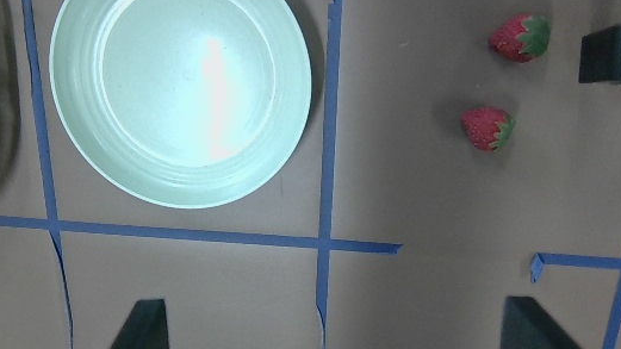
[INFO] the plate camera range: 42.0 cm
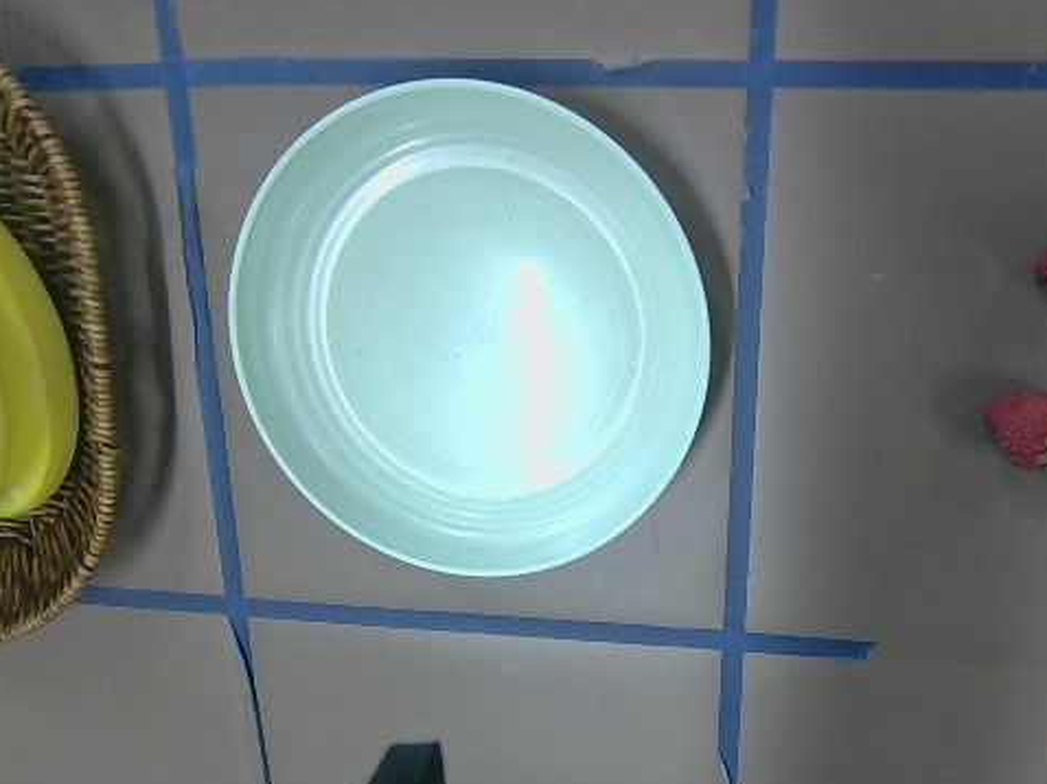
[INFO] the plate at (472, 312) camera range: 42.0 cm
